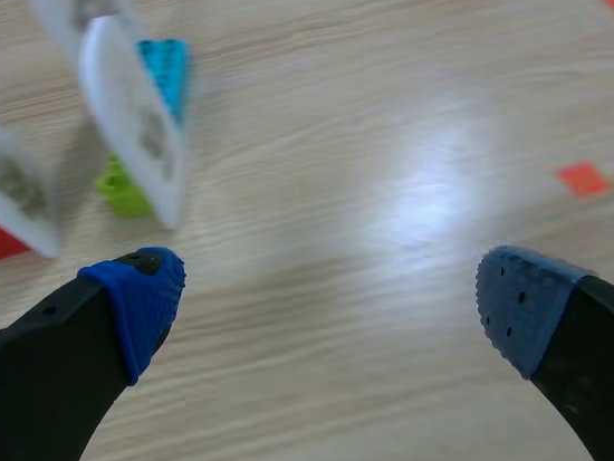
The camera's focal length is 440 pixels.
What's the camera's distance to the surface at [289, 389] (cm)? Answer in a sentence.
The camera is separated from the surface at [289, 389] by 19.2 centimeters.
please estimate depth for the surface at [560, 432]
Use cm. Answer in a sentence.
The surface at [560, 432] sits 17.5 centimeters from the camera.
If you measured straight from the surface at [362, 304] to the surface at [267, 435] with a ruler, what would you get (cm)? Answer in a sentence.
The surface at [267, 435] lies at a distance from the surface at [362, 304] of about 7.3 centimeters.
I'd like the distance from the camera to the surface at [53, 303]. Use cm. Answer in a sentence.
The camera sees the surface at [53, 303] at a depth of 8.2 centimeters.
For the surface at [226, 368] and the surface at [135, 219], whose distance to the camera is larger? Answer in a sentence.
When the surface at [226, 368] and the surface at [135, 219] are compared by camera distance, the farther is the surface at [135, 219].
